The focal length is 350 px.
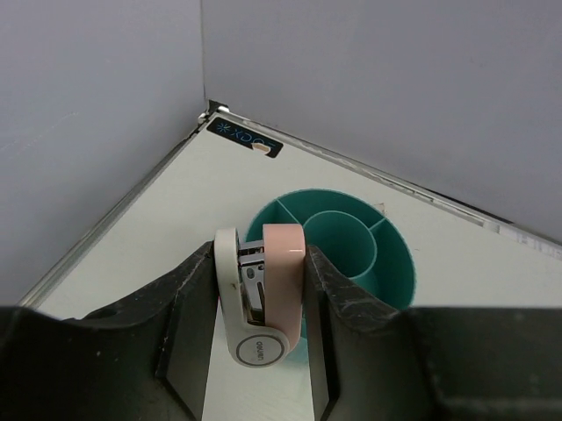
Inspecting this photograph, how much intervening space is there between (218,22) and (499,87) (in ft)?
1.13

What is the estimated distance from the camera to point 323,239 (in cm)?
30.5

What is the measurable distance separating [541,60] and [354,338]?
0.41 metres

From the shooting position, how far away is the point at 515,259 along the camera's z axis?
0.43 meters

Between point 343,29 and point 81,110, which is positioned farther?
point 343,29

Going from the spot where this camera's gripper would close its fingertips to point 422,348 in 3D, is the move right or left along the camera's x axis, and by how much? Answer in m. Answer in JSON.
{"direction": "right", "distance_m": 0.023}

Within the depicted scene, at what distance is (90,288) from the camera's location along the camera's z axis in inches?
13.50

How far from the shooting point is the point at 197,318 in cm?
11.4

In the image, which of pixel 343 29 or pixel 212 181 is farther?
pixel 212 181

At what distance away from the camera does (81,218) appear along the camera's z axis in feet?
1.31

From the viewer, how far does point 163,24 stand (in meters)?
0.39

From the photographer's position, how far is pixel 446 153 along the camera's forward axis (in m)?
0.46

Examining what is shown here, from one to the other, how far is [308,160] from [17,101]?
1.087 ft

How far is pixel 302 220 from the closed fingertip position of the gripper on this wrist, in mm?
191

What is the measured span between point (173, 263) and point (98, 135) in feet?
0.53

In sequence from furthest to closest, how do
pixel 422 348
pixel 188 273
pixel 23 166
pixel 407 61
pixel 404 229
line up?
pixel 404 229 → pixel 407 61 → pixel 23 166 → pixel 188 273 → pixel 422 348

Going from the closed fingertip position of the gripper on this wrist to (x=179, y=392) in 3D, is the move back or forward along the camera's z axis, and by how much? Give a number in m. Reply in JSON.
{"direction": "back", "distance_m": 0.056}

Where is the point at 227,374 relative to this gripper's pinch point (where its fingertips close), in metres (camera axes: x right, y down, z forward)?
(-0.037, 0.131, 0.164)

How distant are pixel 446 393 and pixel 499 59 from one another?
422 mm

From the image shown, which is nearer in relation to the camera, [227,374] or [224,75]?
[227,374]

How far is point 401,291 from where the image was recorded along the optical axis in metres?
0.29

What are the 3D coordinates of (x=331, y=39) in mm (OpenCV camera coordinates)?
(68, -207, 406)

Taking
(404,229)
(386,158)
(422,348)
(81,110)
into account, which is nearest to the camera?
(422,348)

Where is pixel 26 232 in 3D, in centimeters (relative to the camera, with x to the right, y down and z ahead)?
(-24.4, 1.9, 33.6)

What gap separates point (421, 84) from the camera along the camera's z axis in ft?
1.33

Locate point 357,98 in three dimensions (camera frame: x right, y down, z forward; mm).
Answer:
(109, -151, 451)

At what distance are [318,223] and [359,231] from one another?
35 millimetres
